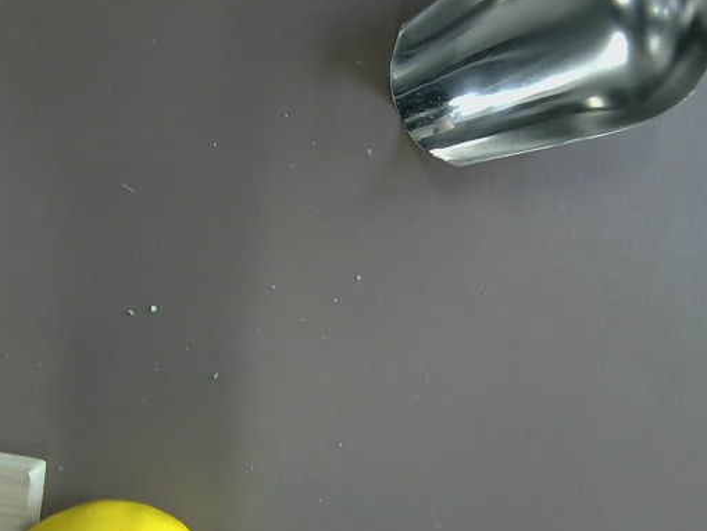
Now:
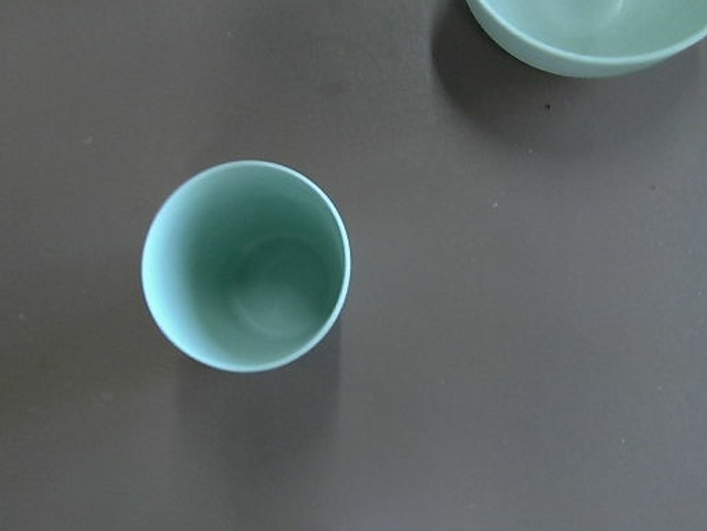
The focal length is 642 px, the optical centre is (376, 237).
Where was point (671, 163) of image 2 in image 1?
out of view
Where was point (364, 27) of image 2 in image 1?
out of view
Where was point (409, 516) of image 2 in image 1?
out of view
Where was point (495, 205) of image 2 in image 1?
out of view
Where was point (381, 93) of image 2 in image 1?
out of view
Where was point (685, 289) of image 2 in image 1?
out of view
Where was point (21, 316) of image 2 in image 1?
out of view
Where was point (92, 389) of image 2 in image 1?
out of view
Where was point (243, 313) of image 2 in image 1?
out of view
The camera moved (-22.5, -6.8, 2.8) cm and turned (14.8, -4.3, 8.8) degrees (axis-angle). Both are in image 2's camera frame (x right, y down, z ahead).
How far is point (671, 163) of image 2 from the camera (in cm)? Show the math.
In image 1: out of view, so can't triangulate
Estimated depth: about 32.0 cm
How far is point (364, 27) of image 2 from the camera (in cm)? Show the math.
In image 1: out of view, so can't triangulate
Estimated depth: about 33.7 cm
